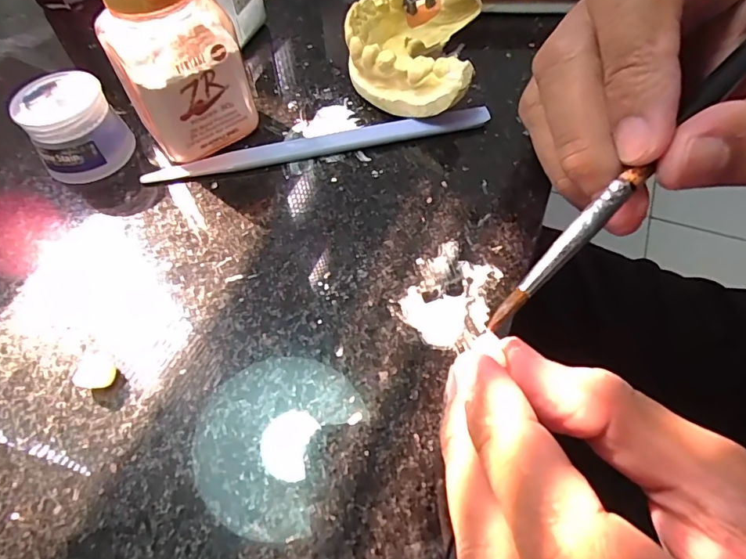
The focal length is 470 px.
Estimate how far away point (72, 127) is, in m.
0.17
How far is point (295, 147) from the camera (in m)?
0.18
